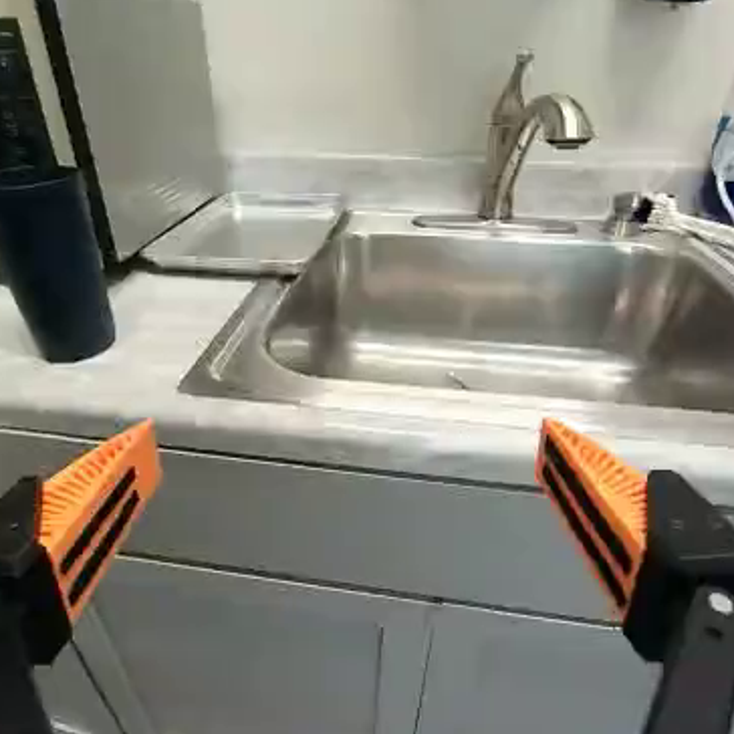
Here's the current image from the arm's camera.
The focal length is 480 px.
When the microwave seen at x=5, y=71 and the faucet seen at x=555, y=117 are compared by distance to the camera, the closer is the microwave.
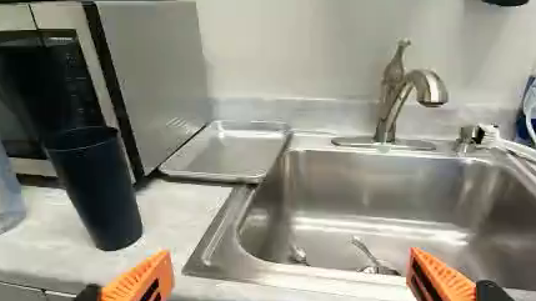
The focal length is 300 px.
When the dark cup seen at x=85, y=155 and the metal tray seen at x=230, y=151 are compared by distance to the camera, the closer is the dark cup.
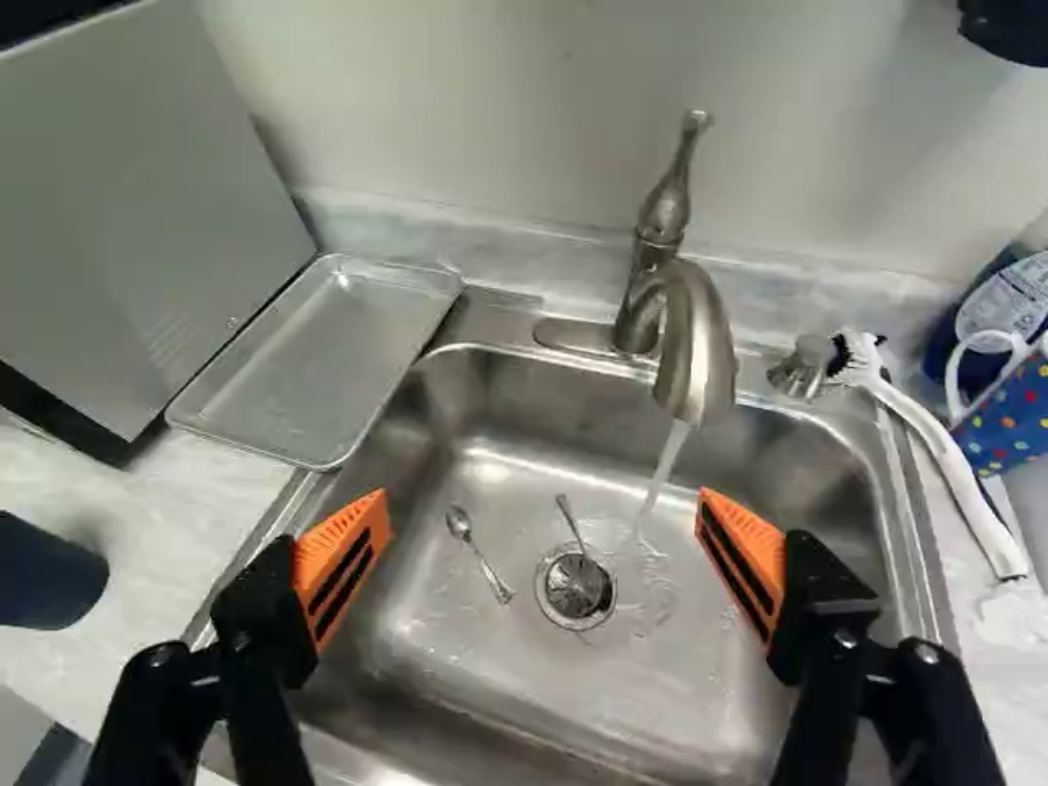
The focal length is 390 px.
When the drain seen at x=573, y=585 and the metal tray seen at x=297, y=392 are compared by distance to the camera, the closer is the metal tray.
